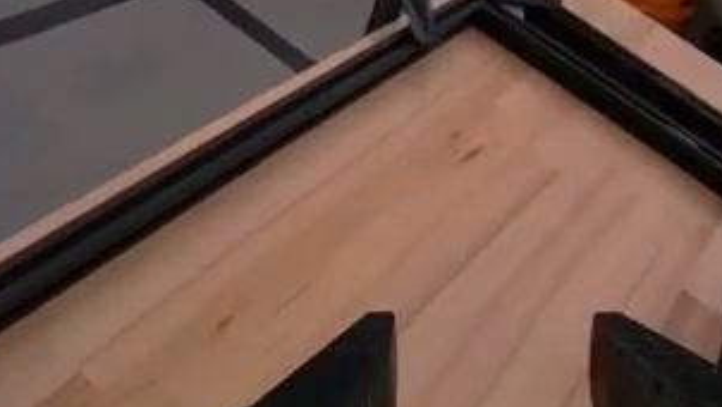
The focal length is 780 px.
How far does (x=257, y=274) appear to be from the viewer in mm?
418

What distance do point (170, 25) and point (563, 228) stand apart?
1.537 m

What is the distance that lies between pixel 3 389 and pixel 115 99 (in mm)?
1386

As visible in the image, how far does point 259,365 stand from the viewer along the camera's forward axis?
38.4 cm

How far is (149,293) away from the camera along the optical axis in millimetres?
395

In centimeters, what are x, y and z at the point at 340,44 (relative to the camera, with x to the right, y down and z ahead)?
(-4.6, -39.9, 196.9)

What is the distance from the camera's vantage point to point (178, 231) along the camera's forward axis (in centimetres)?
42.5

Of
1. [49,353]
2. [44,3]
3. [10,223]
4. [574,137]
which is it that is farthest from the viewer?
[44,3]

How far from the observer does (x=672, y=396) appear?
0.075 m

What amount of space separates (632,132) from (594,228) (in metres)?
0.125

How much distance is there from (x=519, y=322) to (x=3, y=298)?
0.264 m

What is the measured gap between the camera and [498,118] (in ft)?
1.849

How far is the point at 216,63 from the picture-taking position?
180.8 centimetres

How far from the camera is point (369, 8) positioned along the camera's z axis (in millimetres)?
2113

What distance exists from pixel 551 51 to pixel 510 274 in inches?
9.06

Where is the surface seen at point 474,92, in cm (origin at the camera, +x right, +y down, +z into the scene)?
(8.6, -8.3, 57.8)

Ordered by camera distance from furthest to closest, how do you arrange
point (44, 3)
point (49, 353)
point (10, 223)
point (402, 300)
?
1. point (44, 3)
2. point (10, 223)
3. point (402, 300)
4. point (49, 353)

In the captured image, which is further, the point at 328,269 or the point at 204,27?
the point at 204,27

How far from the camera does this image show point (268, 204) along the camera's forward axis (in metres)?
0.453

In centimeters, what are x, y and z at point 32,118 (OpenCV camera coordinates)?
(-63.2, -16.4, 157.0)

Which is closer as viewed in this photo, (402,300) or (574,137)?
(402,300)

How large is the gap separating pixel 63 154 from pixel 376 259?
122.4cm

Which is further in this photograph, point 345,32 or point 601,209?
point 345,32
